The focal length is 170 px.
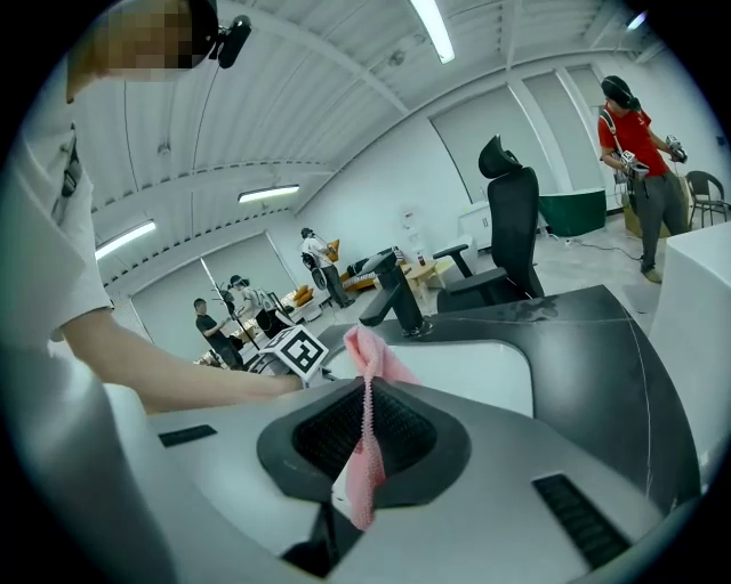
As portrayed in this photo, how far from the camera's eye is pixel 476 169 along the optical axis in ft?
7.278

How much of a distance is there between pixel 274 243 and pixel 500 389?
4651 mm

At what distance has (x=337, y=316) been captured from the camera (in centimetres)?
331.5

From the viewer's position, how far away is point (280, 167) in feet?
7.410

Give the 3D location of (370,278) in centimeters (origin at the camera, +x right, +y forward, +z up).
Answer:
(3.0, 355.7, 30.6)

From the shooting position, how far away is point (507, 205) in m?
0.659

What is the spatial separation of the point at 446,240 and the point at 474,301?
2.428 metres

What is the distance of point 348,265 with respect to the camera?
427.1 cm

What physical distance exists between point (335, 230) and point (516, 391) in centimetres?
427.8

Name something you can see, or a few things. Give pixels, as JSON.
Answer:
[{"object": "faucet", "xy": [394, 300]}]

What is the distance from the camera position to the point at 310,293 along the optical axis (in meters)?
3.660

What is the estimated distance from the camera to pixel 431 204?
9.148 ft

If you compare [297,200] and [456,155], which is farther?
[297,200]

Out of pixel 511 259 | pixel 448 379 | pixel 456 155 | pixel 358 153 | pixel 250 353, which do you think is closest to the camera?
pixel 448 379

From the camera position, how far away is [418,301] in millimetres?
2254

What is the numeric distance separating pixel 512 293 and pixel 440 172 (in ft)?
8.923

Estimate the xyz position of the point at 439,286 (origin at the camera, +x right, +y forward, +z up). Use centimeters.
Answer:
(93.2, 220.5, 9.0)

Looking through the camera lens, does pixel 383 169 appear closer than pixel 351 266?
Yes
